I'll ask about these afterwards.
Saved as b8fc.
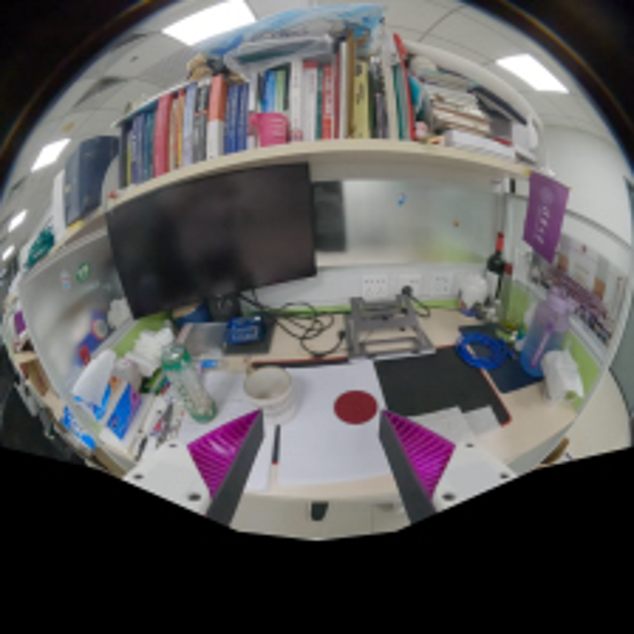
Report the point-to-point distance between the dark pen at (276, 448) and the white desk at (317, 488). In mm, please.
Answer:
112 millimeters
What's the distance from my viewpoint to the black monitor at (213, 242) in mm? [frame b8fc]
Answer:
562 millimeters
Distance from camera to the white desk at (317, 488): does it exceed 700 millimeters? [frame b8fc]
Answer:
nope
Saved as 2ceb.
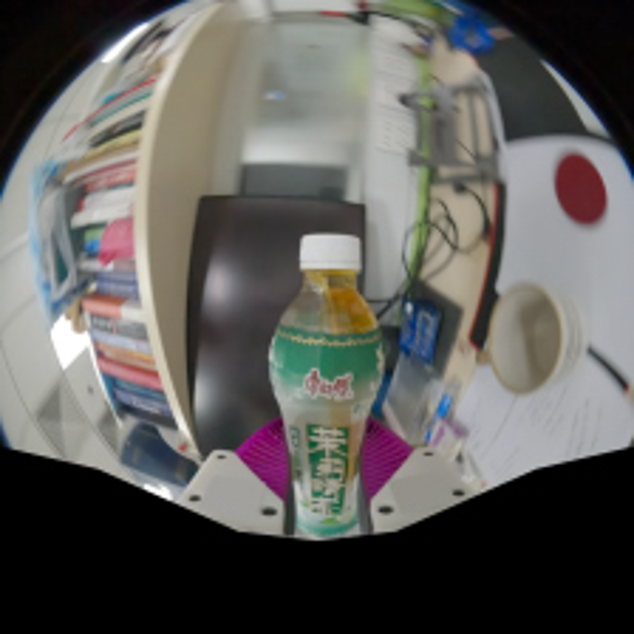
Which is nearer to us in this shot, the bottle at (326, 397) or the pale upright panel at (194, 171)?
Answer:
the bottle
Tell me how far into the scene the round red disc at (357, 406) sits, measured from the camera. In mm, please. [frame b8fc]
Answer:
466 millimeters
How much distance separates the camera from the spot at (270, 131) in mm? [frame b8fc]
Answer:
359 millimeters
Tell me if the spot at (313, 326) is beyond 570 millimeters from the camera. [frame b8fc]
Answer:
yep
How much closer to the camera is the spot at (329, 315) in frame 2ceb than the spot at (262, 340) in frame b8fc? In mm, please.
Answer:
587 millimeters
